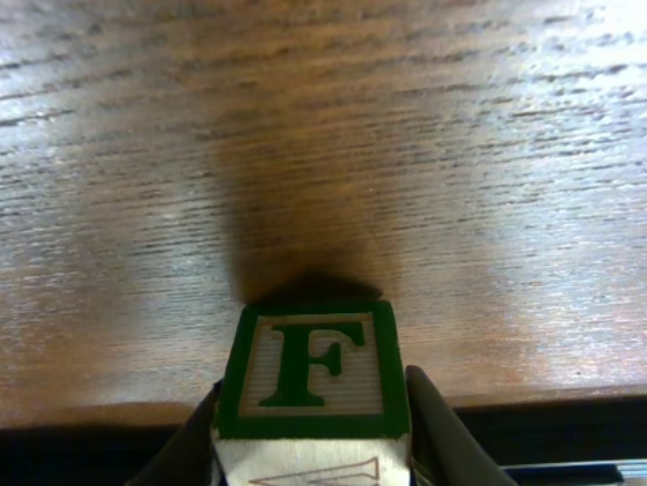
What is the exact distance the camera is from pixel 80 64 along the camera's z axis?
44 mm

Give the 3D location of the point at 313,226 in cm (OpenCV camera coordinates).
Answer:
(-0.2, -0.3, 6.8)

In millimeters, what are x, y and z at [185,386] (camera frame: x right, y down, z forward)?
(-42, 44, 132)

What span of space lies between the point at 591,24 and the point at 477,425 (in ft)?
0.52

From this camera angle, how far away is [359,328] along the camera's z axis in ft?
0.26

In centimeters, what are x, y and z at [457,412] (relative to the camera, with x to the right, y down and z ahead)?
(5.1, 6.5, 16.9)

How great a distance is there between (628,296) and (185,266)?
90 mm

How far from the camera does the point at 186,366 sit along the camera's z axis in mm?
118

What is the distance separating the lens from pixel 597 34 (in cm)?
4.4

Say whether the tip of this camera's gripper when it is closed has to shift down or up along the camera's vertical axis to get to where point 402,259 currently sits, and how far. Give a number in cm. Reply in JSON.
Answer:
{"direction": "up", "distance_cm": 3.1}

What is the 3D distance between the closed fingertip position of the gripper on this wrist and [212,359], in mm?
32

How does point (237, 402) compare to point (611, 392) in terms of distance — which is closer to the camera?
point (237, 402)

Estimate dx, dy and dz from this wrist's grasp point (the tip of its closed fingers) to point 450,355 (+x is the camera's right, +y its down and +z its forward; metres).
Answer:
(0.038, -0.004, 0.023)

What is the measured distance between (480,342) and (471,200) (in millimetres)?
59

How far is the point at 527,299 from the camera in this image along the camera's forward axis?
0.09m

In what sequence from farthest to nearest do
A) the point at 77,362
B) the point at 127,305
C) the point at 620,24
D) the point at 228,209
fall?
the point at 77,362, the point at 127,305, the point at 228,209, the point at 620,24

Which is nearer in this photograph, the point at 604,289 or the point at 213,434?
the point at 213,434

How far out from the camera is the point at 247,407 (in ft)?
0.23

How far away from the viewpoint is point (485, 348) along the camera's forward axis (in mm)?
115

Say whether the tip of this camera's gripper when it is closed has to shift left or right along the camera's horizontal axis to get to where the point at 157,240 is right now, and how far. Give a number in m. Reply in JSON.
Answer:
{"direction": "left", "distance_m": 0.023}

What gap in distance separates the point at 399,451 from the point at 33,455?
0.18 metres

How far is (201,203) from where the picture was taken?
63 mm

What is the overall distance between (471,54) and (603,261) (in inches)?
2.18

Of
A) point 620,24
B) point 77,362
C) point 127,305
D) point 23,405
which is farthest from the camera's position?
point 23,405

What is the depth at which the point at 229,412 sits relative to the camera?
0.223ft

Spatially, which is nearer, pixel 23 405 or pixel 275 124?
pixel 275 124

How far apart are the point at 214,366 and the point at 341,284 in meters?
0.05
